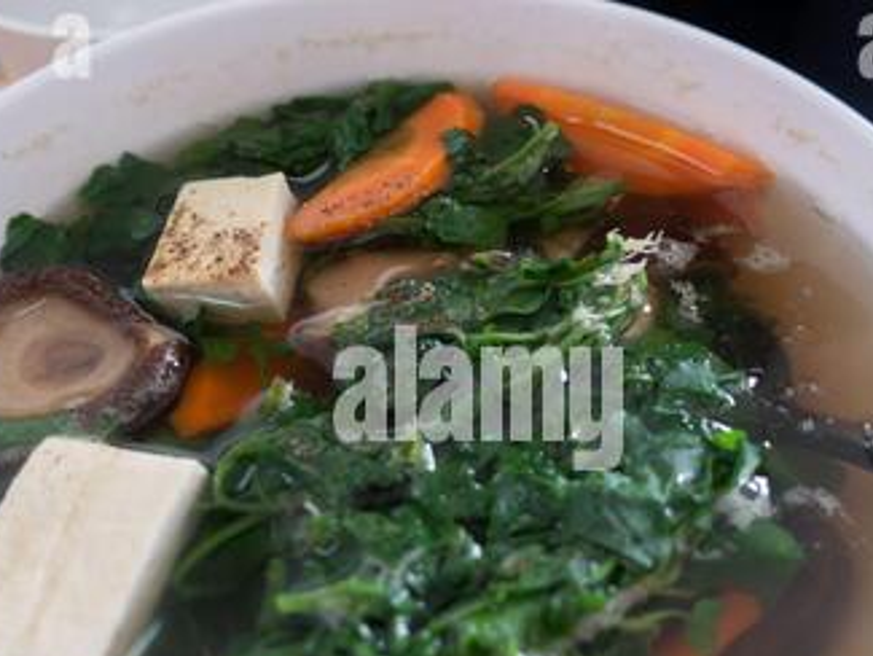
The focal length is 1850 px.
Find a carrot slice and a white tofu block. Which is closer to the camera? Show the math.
Carrot slice: at (635, 143), depth ~ 32.5 cm
White tofu block: at (68, 563), depth ~ 26.8 cm
Comparison: 26.8 < 32.5
Closer to the camera: white tofu block
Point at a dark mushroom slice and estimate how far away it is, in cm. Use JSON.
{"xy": [47, 366], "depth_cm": 30.2}
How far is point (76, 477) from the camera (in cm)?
27.4
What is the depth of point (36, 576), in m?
0.27
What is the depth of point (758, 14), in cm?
34.1
